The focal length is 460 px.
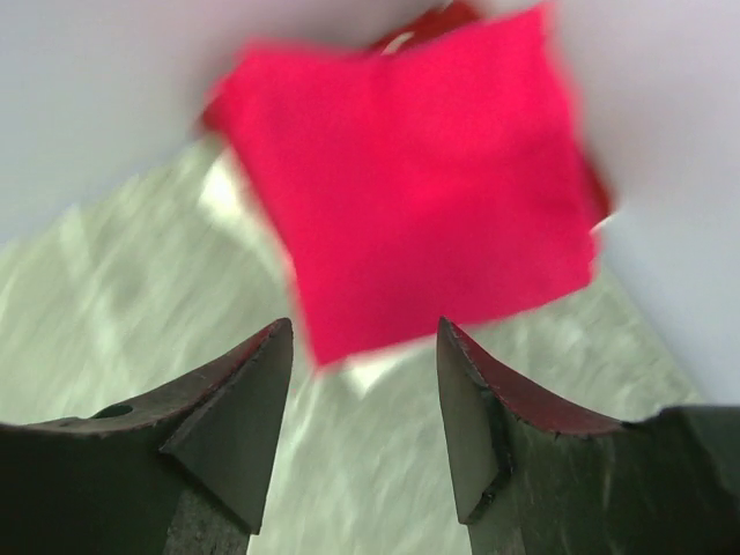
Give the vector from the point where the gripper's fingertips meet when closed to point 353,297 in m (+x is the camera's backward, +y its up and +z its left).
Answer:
(-0.154, 0.004, 0.012)

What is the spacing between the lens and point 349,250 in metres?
0.306

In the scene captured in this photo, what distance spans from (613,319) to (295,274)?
279 mm

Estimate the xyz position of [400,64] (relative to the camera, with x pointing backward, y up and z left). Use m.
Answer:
(-0.303, 0.141, -0.014)

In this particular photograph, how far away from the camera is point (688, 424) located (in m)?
0.033

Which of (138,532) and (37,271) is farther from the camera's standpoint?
(37,271)

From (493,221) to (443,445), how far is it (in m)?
0.169

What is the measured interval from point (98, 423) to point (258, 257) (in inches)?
10.77

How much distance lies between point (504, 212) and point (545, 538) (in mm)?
281

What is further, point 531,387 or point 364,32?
point 364,32

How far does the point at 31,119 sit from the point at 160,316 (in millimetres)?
138

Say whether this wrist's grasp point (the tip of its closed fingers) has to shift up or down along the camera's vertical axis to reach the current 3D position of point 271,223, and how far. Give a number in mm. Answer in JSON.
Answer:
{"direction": "up", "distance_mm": 54}

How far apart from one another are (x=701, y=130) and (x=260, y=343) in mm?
330

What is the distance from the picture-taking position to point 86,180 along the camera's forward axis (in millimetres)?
304

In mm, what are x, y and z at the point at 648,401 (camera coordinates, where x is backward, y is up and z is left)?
(-386, -108, -230)

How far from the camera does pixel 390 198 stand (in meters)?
0.315

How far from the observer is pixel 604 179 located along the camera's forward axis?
389mm

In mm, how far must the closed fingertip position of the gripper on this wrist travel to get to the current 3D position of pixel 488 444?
77

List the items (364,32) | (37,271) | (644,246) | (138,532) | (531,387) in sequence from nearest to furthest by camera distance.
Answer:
(138,532)
(531,387)
(37,271)
(364,32)
(644,246)

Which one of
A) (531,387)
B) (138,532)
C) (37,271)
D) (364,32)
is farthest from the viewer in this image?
(364,32)

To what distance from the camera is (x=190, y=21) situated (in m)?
0.244

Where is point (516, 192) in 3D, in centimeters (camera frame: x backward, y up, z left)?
(-31.9, 5.8, -9.6)

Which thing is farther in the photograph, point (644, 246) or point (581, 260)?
point (644, 246)

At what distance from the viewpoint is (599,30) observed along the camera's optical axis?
1.052ft

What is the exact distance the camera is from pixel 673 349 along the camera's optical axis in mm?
416

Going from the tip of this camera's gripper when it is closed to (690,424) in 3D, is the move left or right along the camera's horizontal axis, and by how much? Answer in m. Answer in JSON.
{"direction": "right", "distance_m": 0.028}

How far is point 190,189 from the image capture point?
0.335m
